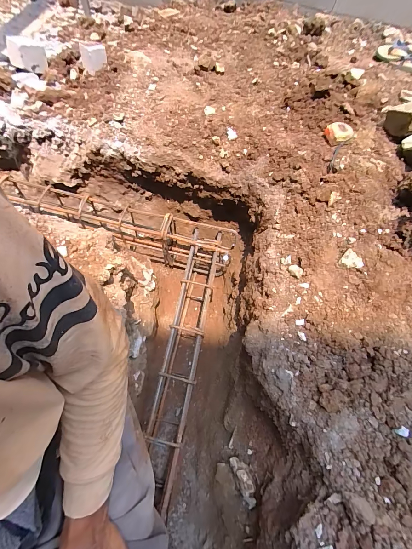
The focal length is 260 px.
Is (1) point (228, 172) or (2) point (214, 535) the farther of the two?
(1) point (228, 172)

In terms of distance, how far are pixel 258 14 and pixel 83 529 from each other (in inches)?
78.79

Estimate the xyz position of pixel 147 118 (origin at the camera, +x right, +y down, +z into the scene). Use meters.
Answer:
(-0.218, -0.580, 0.987)

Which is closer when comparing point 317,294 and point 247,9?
point 317,294

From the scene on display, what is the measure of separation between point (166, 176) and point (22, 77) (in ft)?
2.858

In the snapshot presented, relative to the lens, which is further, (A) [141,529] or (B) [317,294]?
(B) [317,294]

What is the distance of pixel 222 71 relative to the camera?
1.162 metres

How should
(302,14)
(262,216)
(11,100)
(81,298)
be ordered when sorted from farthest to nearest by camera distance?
(302,14) > (11,100) > (262,216) > (81,298)

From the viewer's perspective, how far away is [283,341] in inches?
24.87

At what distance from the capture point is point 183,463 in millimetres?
860

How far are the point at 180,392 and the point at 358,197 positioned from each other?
0.858 metres

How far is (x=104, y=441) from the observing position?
0.327m

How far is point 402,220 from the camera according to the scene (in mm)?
732

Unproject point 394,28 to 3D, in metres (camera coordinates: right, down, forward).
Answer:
(0.948, -1.238, 1.334)

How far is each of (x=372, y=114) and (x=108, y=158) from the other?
973 millimetres

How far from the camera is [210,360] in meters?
0.987

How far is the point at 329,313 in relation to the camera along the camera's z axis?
2.049ft

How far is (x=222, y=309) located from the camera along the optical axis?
1073 millimetres

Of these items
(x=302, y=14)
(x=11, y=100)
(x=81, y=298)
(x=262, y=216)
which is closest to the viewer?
(x=81, y=298)

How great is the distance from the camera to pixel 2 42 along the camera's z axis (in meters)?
1.352

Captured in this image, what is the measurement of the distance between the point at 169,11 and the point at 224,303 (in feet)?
5.303

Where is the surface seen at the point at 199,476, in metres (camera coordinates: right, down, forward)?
(-0.020, 0.613, 0.804)

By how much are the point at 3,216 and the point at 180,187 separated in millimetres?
941
